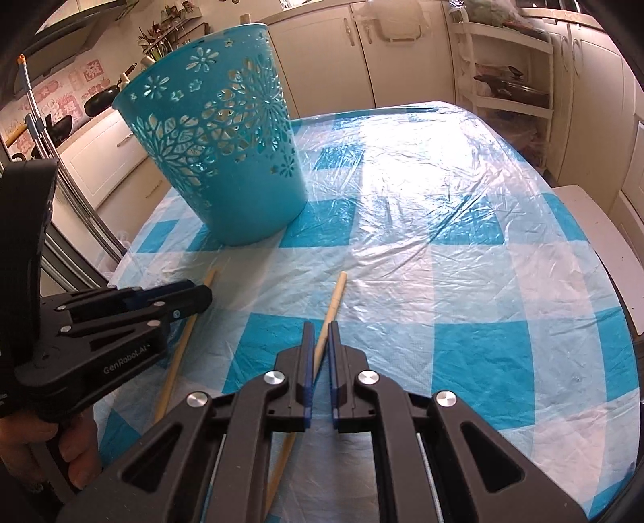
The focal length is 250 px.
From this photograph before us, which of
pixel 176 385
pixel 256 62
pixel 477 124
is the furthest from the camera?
pixel 477 124

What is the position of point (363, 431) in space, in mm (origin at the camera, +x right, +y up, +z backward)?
(13, -51, -66)

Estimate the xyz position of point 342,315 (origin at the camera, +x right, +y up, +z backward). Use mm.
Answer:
(12, -25, -137)

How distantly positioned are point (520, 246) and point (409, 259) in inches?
3.18

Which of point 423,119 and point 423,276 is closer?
point 423,276

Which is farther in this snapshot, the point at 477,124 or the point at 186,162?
the point at 477,124

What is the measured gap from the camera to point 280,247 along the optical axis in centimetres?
18.7

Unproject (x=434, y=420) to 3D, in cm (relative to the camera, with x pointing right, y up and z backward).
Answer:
(3.4, -4.5, -5.9)

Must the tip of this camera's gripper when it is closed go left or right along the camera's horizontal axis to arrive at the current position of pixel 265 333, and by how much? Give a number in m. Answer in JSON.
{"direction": "left", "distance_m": 0.035}

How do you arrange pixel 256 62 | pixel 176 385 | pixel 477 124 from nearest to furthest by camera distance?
pixel 256 62, pixel 176 385, pixel 477 124

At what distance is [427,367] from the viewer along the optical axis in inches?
4.10

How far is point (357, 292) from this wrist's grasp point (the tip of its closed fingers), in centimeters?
3.4

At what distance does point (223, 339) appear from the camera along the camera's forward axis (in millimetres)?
146

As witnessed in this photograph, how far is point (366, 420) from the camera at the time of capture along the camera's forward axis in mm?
64

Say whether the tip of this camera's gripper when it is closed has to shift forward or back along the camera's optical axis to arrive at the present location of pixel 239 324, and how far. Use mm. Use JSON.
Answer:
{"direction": "forward", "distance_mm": 22}

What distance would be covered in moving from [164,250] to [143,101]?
0.602 feet

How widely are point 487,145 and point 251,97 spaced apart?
243 mm

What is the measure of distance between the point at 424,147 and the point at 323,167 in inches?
4.46

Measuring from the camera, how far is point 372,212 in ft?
0.60

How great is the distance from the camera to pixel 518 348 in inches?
3.56

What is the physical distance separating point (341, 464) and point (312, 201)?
197 millimetres

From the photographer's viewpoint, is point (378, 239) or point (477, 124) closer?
point (378, 239)

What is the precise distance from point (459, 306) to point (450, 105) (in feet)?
1.14

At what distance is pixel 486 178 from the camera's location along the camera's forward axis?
17.2 cm

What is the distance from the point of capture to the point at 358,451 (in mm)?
87

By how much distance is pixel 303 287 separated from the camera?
0.16m

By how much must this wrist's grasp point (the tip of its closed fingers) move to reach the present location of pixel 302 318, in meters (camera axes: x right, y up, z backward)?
(-0.012, 0.008, -0.014)
